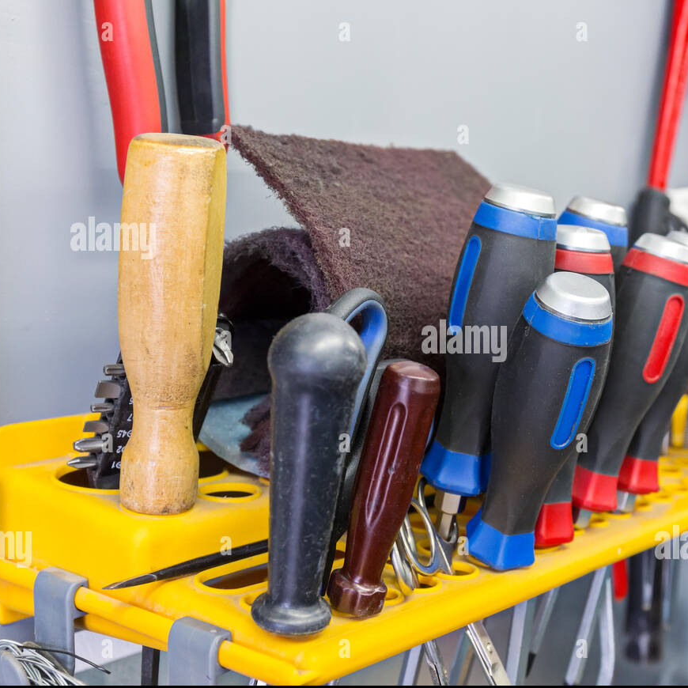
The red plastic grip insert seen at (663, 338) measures 0.008 meters across.
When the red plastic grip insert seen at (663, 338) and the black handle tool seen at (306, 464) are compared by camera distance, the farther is the red plastic grip insert.
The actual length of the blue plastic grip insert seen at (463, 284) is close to 0.036 meters.
